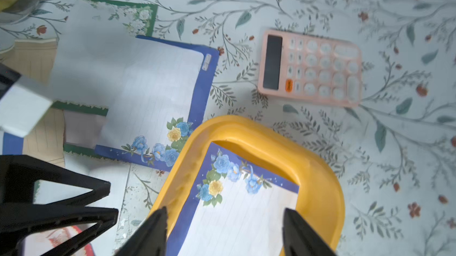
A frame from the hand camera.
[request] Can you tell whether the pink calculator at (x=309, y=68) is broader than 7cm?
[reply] Yes
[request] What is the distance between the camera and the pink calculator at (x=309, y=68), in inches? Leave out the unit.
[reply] 10.0
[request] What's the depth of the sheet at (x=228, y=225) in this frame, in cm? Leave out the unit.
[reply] 22.2
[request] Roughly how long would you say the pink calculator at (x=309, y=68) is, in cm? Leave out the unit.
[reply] 14.3
